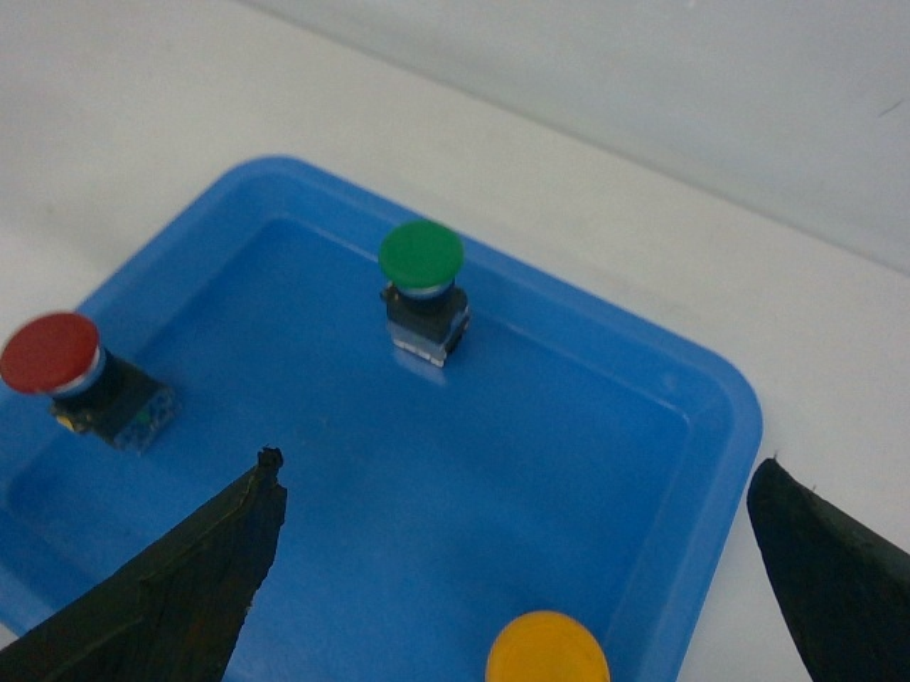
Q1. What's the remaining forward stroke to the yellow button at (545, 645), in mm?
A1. 35 millimeters

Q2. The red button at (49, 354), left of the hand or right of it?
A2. left

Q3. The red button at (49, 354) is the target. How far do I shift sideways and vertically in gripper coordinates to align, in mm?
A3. 182 millimeters left, 45 millimeters down

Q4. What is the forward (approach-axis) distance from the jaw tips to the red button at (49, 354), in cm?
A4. 12.2 centimeters

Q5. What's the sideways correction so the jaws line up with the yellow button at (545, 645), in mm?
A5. 16 millimeters right

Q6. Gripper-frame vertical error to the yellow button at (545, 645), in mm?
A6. 100 millimeters down

